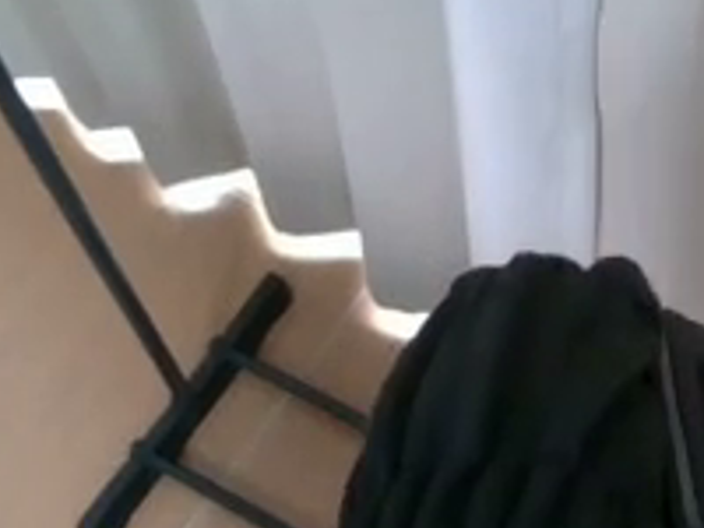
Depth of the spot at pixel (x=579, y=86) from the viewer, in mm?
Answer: Around 930 millimetres.
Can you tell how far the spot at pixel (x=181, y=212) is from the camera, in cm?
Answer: Around 166 centimetres.
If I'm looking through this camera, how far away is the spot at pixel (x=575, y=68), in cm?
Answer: Around 91 centimetres.
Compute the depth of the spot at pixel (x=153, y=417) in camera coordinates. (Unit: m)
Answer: Around 1.49 metres.
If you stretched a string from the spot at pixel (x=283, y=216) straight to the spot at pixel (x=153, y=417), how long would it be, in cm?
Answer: Around 31 centimetres.
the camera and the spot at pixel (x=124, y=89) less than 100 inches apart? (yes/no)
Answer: Yes.
